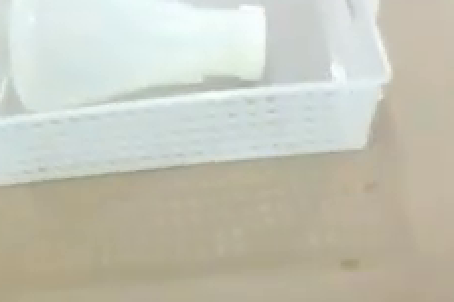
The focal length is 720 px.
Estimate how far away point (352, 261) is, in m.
0.410
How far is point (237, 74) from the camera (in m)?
0.479
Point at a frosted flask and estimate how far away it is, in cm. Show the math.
Pixel: (87, 38)
Opposite edges: (10, 41), (265, 41)
Apparent size = 265 - 10 = 255 px
Actual size: about 16.7 cm
Depth = focal length * actual size / apparent size = 720 * 16.7 / 255 = 47.2 cm
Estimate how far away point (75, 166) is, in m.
0.469
